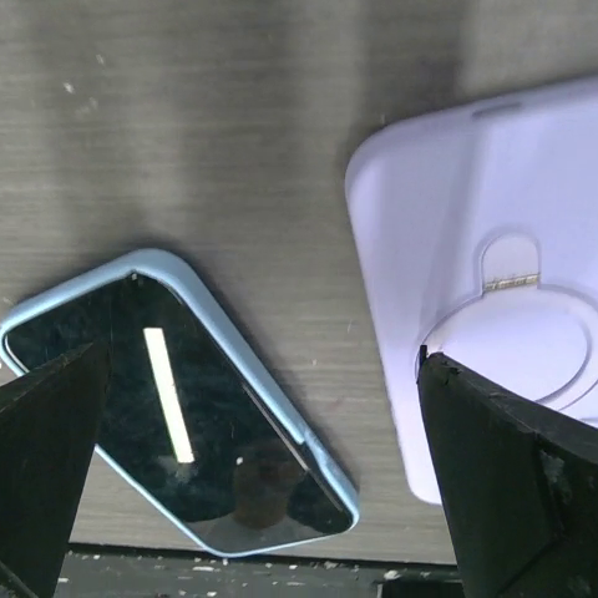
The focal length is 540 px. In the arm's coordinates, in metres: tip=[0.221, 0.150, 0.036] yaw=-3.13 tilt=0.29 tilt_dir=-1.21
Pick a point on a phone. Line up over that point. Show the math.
Phone: pixel (211, 442)
Where the gripper would land: (270, 302)
Offset right in the image ≈ -0.021 m
Offset up in the image ≈ -0.059 m
Image right, in the arm's axes = (cos(yaw), sin(yaw)) = (cos(-3.13), sin(-3.13)) = (-1.000, -0.012)
Image up, in the arm's axes = (-sin(yaw), cos(yaw)) = (0.012, -1.000)
Move = offset right × image right + offset up × image up = -0.021 × (-1.000, -0.012) + (-0.059) × (0.012, -1.000) = (0.020, 0.059) m
Target = tip + move = (0.221, 0.150) + (0.020, 0.059) = (0.241, 0.209) m
Distance to move = √(0.020² + 0.059²) = 0.062 m
Lined up already (within 0.02 m)? 0.062 ≥ 0.02, so no
